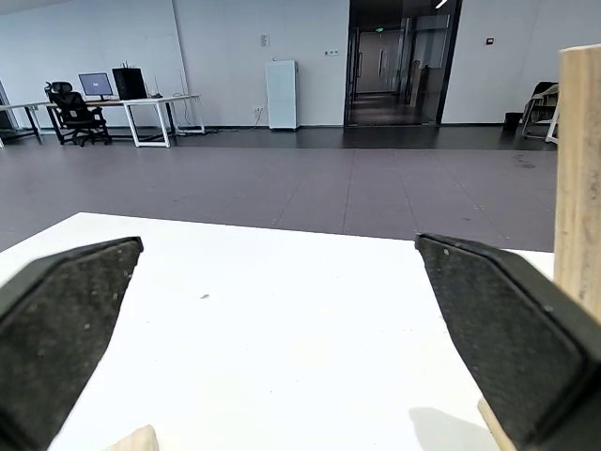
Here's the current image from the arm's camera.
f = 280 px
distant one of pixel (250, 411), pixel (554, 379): Pixel (250, 411).
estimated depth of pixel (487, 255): 0.067 m.
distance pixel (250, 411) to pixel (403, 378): 0.129 m.
